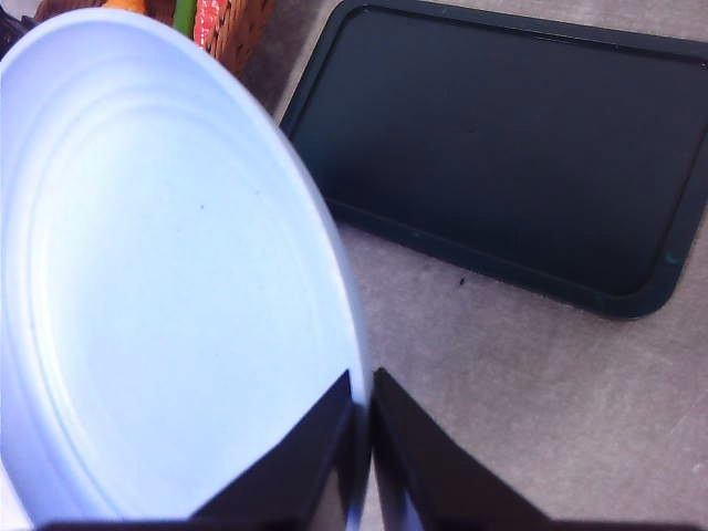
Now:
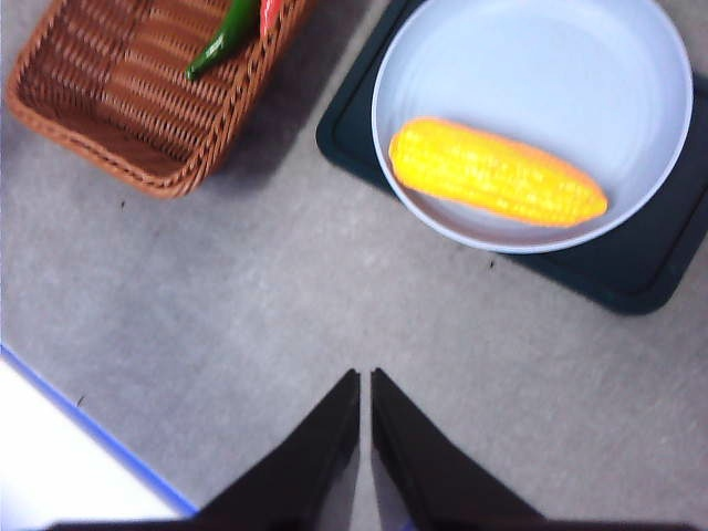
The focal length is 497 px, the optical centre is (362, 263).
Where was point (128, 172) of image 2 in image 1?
hidden
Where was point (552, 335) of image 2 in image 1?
[540, 354]
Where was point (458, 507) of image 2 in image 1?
on the gripper
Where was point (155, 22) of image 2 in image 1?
hidden
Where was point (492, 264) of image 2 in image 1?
[462, 281]
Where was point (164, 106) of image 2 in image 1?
hidden
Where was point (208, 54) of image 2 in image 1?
hidden
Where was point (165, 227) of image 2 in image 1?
hidden
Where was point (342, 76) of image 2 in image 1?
[287, 107]
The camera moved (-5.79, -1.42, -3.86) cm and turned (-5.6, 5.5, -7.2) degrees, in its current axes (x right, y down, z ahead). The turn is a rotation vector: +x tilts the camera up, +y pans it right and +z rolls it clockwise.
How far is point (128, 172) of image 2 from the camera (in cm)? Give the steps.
In image 1: hidden, so can't triangulate
Estimated depth ~ 34.7 cm
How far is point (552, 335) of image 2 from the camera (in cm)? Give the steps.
In image 1: (540, 354)
Lens distortion: small
With the camera's turn undone = (540, 354) rotated by (5.6, -5.5, 7.2) degrees = (477, 320)
Parallax in x = 477 - 552 = -75 px
Pixels from centre = 477 - 362 = 115 px
Depth = (focal length * move right - pixels from centre * move ahead) / parallax = (497 * (-5.79) - 115 * (-3.86)) / (-75) = (-2877.63 - (-443.9)) / (-75) = -2433.73 / (-75) = 32.4 cm
